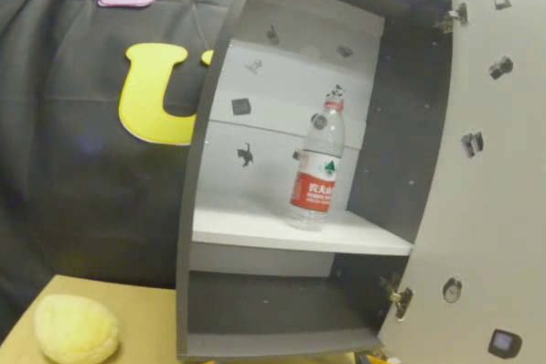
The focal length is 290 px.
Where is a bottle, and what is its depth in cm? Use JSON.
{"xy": [318, 157], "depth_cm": 39.5}
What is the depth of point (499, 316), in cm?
26.0
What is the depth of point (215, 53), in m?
0.248
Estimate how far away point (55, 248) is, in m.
0.567
